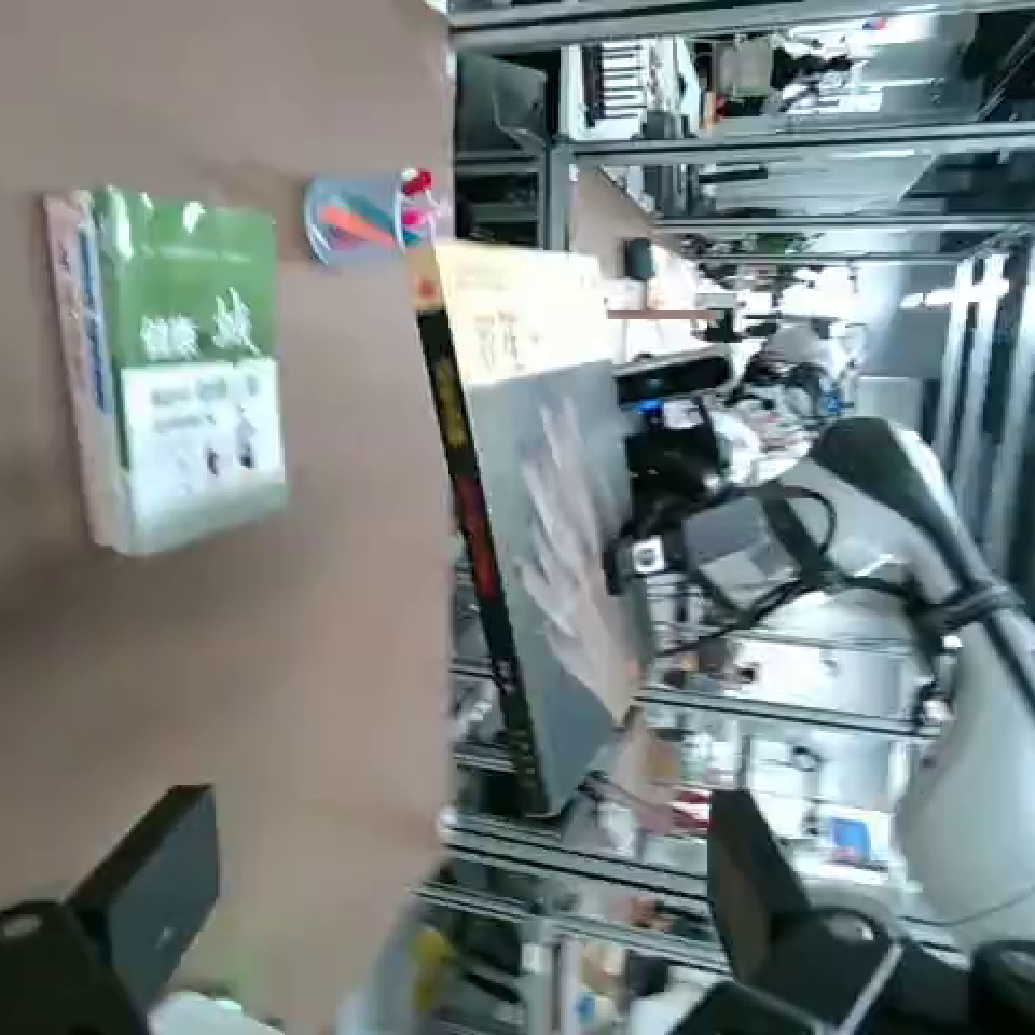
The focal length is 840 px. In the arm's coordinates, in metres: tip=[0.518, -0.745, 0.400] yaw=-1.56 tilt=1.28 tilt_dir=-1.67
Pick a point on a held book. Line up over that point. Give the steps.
Held book: at (544, 583)
Where the gripper would land: left of the picture
Gap right in the picture ~ 0.219 m
Gap up in the picture ~ -0.025 m
Picture right, in the arm's axes = (cos(yaw), sin(yaw)) = (cos(-1.56), sin(-1.56)) = (0.011, -1.000)
Picture up, in the arm's axes = (-sin(yaw), cos(yaw)) = (1.000, 0.011)
Move = gap right * picture right + gap up * picture up = 0.219 * (0.011, -1.000) + (-0.025) * (1.000, 0.011) = (-0.023, -0.219) m
Target = tip + move = (0.518, -0.745) + (-0.023, -0.219) = (0.495, -0.964) m
Distance to move = sqrt((-0.023)**2 + (-0.219)**2) = 0.220 m
Lined up already (within 0.02 m)? 0.220 >= 0.02, so no
